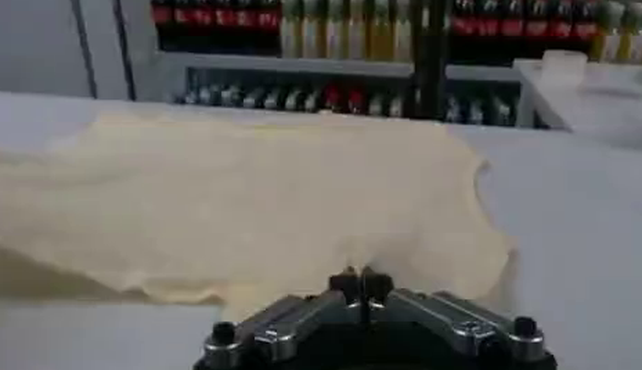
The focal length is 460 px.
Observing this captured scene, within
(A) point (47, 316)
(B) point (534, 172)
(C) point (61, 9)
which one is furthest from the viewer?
(C) point (61, 9)

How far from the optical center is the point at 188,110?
789mm

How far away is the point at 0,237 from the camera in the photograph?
41.9 centimetres

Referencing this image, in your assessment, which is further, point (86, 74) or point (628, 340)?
point (86, 74)

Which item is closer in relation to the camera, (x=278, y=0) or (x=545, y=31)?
(x=545, y=31)

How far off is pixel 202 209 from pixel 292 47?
1.104 metres

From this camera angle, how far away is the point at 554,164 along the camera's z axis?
0.590 m

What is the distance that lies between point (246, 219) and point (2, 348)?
0.217m

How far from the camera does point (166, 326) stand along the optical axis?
1.095 feet

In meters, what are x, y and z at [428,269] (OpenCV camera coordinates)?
(0.091, 0.072, 0.385)

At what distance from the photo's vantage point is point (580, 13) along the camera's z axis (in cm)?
130.2

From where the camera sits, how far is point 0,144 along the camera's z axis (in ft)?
2.084

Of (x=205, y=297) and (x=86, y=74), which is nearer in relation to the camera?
(x=205, y=297)

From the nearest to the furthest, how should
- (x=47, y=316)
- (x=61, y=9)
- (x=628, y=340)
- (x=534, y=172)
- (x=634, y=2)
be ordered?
(x=628, y=340) → (x=47, y=316) → (x=534, y=172) → (x=634, y=2) → (x=61, y=9)

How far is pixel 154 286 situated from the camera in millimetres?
372

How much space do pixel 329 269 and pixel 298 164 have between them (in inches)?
8.89

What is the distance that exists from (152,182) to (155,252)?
0.501 ft

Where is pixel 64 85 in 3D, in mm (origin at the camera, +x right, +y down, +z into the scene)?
(-1294, -503, 2383)

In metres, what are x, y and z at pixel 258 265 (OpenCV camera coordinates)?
(-0.053, 0.069, 0.397)

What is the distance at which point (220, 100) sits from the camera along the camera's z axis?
63.44 inches

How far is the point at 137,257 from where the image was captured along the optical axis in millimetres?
406

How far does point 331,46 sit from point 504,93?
0.625 meters

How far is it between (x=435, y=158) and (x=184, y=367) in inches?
16.31
